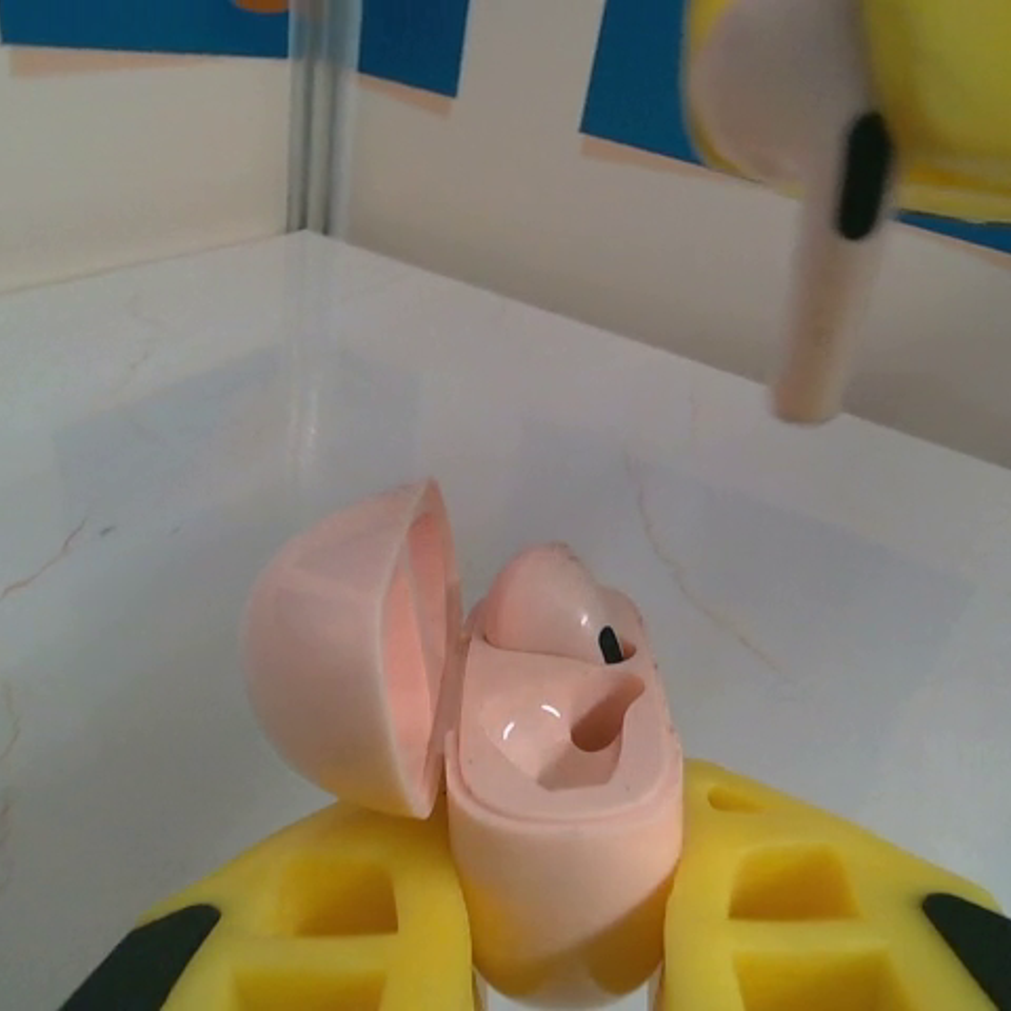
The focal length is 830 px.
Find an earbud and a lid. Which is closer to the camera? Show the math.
Earbud: pixel (544, 601), depth: about 8.5 cm
Lid: pixel (352, 622), depth: about 6.4 cm
Compare the depths: 6.4 < 8.5
Closer to the camera: lid
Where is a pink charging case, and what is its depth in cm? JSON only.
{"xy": [390, 700], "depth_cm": 6.5}
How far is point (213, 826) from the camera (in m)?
0.226
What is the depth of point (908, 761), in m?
0.302
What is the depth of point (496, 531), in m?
0.377
